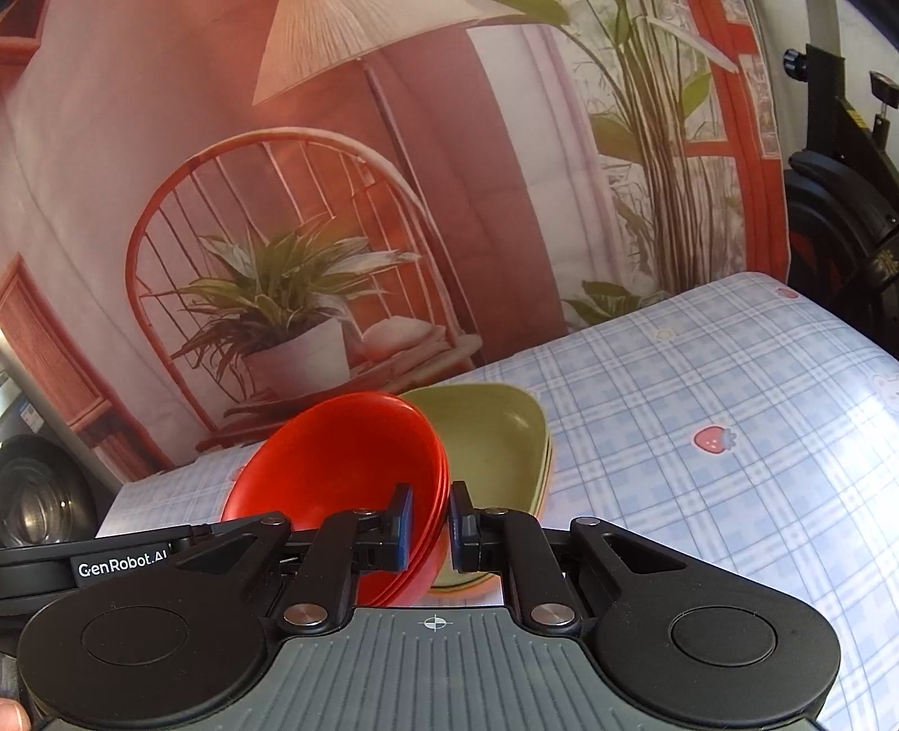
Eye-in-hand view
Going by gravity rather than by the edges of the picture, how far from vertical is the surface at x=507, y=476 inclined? 69 deg.
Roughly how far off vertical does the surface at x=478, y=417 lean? 41 deg.
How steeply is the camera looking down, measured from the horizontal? 31 deg.
